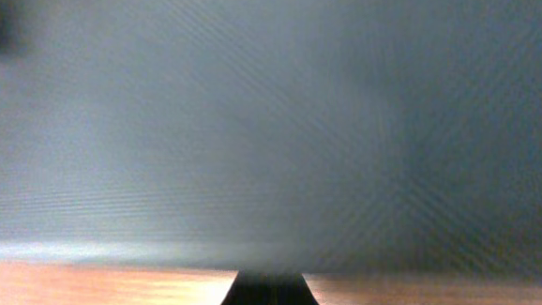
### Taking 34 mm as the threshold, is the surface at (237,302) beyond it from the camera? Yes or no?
Yes.

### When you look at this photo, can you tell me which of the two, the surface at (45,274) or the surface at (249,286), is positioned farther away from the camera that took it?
The surface at (45,274).

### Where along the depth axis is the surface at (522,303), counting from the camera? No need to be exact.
Roughly 98 mm.

